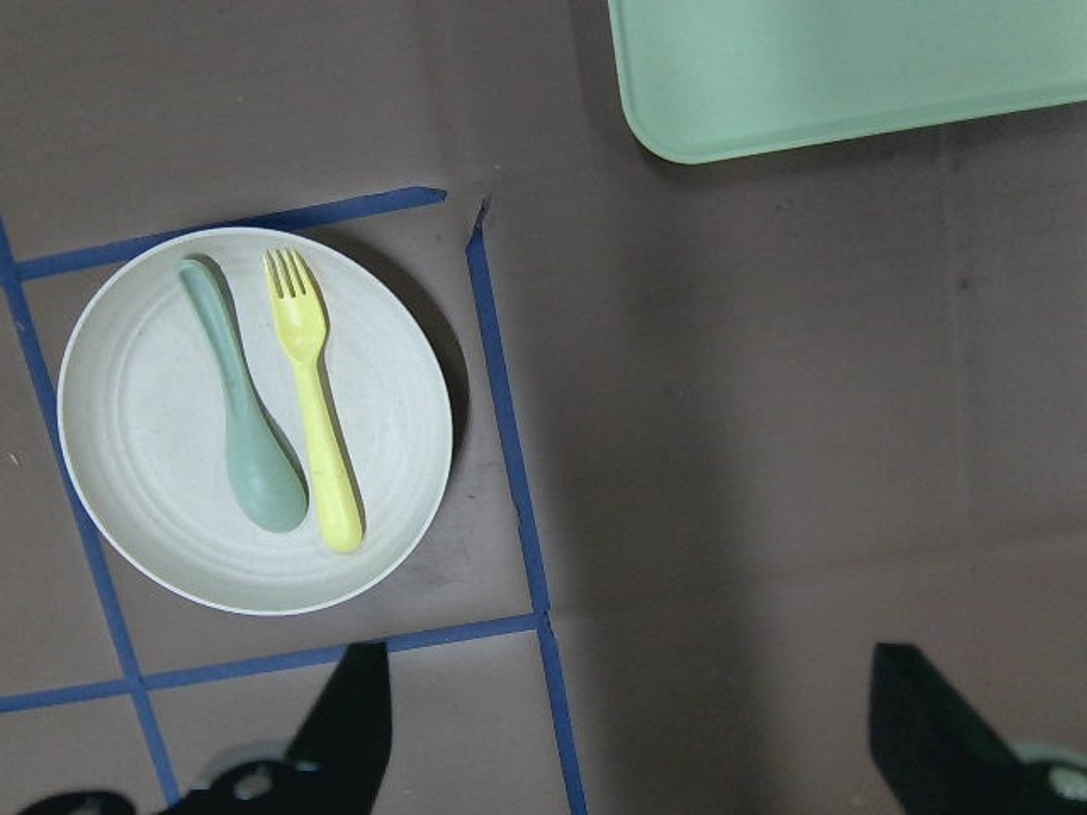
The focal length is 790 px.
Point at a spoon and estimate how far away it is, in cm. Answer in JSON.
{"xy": [247, 427], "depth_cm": 42.0}
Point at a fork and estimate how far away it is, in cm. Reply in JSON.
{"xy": [315, 399], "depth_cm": 41.5}
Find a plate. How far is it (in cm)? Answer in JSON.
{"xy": [138, 427], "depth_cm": 42.7}
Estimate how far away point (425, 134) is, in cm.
39.9
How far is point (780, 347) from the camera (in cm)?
41.8
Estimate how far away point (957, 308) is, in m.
0.414
